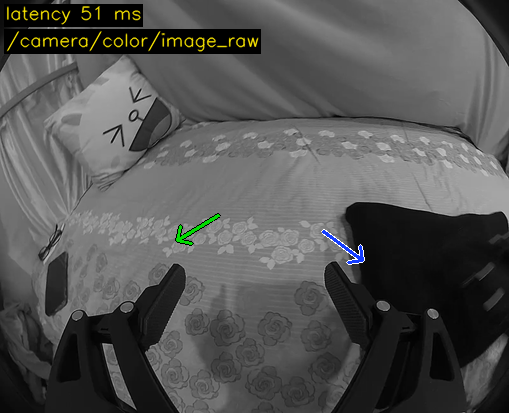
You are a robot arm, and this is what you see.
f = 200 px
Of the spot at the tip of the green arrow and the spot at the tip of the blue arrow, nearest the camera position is the spot at the tip of the blue arrow.
